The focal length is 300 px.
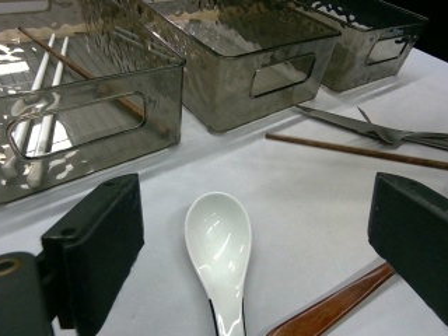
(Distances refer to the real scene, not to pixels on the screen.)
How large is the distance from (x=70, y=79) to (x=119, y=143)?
14.6 centimetres

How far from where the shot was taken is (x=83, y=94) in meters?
0.186

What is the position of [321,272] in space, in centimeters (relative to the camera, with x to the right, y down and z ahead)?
(6.3, 6.7, 19.4)

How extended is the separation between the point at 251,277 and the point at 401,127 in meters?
0.256

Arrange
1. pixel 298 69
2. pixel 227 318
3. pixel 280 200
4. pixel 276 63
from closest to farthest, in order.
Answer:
pixel 227 318
pixel 280 200
pixel 276 63
pixel 298 69

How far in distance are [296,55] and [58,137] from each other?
0.715 feet

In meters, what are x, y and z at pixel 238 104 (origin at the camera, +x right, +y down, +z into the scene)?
(0.013, -0.057, 0.271)

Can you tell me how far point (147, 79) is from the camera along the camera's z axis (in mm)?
205

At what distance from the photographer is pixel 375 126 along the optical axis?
1.032 ft

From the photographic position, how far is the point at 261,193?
23.7cm

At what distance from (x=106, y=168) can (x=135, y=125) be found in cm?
6.0

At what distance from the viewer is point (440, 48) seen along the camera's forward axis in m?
0.675

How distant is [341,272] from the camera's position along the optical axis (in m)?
0.196

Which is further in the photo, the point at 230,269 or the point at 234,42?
the point at 234,42

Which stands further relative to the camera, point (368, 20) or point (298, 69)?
point (368, 20)

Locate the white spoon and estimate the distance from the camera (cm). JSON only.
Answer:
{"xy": [217, 242], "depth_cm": 18.9}

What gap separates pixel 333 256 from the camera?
204mm

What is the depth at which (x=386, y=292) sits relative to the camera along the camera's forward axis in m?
0.189
